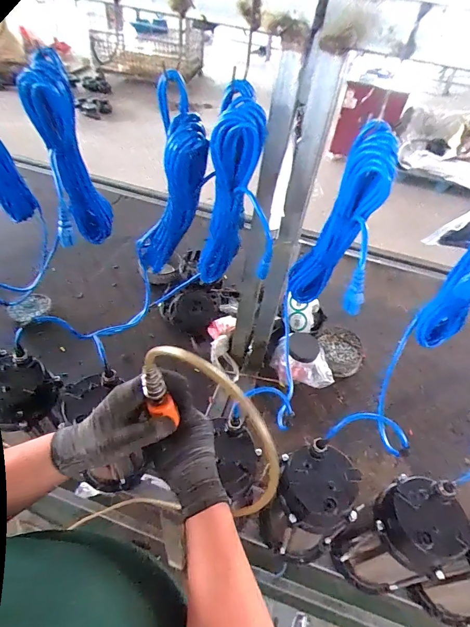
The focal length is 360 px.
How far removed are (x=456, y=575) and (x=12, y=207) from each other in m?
1.157

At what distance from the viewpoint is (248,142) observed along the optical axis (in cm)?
53.7

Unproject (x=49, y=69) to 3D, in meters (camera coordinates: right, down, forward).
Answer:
(-0.274, -0.360, 0.537)

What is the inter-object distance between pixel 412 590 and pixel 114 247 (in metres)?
1.185

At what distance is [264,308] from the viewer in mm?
865

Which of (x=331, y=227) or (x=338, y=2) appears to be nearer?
(x=338, y=2)

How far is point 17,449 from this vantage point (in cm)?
43.2

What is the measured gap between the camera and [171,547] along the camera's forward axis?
0.882m

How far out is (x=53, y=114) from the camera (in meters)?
0.582

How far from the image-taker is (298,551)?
0.688 meters

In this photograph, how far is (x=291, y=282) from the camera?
28.38 inches

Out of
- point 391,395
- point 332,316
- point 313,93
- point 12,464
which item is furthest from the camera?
point 332,316

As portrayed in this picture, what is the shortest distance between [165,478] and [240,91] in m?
0.516

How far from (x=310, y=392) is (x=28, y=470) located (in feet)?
2.310

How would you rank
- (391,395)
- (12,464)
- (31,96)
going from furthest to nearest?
(391,395) → (31,96) → (12,464)

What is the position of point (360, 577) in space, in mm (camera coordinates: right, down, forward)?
(233, 491, 674)

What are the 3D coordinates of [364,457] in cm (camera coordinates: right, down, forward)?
(30.5, 33.9, 85.4)

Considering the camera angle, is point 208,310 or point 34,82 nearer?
point 34,82

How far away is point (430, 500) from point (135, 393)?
0.469 metres

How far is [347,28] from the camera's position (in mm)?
446

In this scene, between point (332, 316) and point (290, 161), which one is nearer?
point (290, 161)

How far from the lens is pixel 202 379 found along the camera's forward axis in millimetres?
937

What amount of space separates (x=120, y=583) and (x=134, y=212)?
4.563 ft
